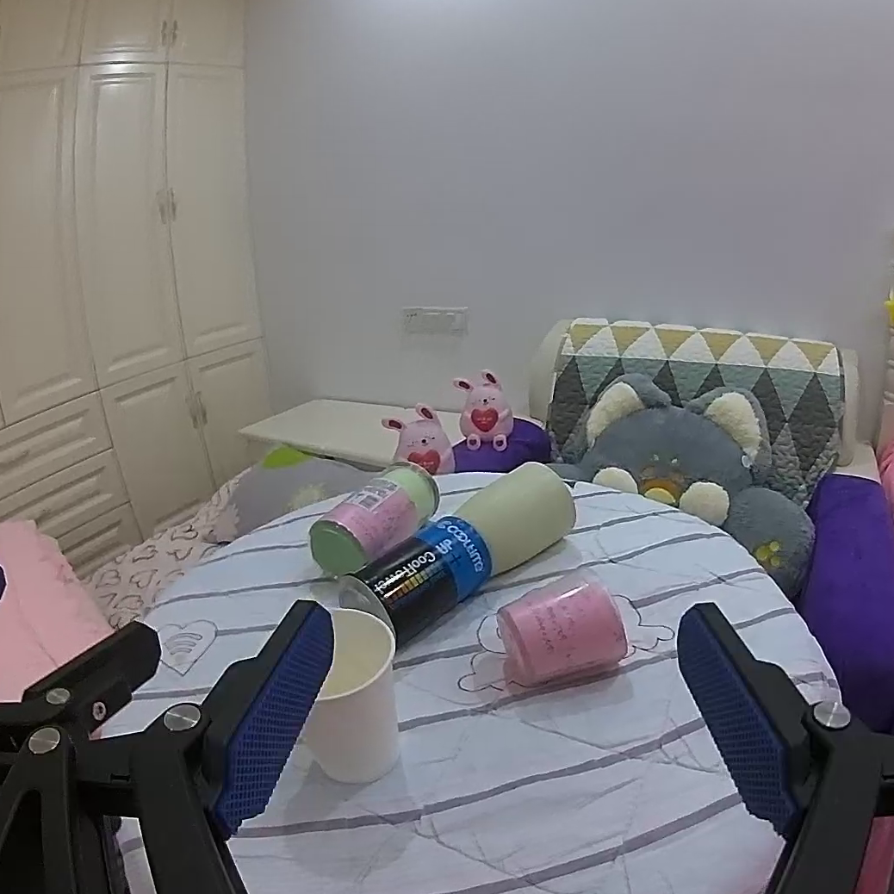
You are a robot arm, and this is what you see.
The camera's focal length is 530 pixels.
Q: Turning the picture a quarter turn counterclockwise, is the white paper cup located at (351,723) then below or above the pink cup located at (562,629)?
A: Below
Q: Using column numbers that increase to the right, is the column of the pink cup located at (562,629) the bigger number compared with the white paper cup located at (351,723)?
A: Yes
